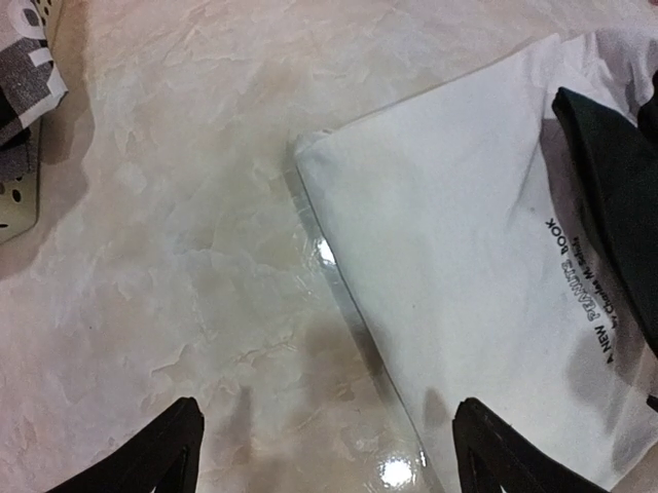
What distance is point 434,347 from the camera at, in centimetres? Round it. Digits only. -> 16
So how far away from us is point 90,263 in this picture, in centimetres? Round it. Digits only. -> 17
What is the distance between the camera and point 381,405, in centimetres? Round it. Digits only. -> 15
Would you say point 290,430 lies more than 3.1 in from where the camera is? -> yes
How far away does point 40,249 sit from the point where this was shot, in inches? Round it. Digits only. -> 7
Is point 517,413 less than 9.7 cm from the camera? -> no
